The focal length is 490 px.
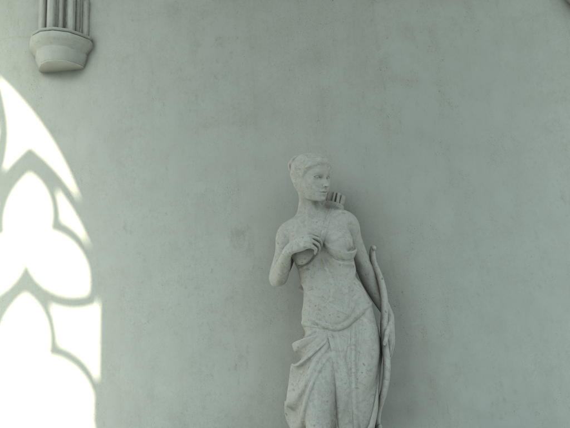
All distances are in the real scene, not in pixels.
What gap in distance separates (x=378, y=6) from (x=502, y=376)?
3.13 metres

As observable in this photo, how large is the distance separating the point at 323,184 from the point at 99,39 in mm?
2546

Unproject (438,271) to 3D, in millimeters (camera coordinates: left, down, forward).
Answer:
(-1188, 440, 3811)

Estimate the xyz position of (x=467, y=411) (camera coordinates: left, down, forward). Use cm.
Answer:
(-134, 145, 363)

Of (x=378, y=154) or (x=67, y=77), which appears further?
(x=67, y=77)

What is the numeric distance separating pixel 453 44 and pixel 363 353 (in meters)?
2.62

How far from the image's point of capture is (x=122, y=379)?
392cm

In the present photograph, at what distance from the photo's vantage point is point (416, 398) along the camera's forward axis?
368 centimetres

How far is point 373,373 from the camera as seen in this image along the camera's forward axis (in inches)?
129

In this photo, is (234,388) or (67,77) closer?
(234,388)

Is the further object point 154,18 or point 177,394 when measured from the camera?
point 154,18

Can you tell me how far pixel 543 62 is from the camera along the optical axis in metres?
4.00

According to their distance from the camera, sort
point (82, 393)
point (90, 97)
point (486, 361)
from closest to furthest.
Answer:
point (486, 361)
point (82, 393)
point (90, 97)

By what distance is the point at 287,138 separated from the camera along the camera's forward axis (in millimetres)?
4108

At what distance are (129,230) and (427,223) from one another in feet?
7.94

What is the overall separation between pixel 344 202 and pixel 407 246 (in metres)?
0.60

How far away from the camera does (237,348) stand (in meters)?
3.87

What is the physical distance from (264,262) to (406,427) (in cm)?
162

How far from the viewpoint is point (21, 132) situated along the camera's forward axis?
14.3 feet

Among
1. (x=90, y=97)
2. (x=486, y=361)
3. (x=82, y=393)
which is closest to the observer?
(x=486, y=361)

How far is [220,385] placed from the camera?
12.6ft

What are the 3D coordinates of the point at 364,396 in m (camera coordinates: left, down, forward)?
(-0.52, 1.19, 3.23)

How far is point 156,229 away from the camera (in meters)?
4.09
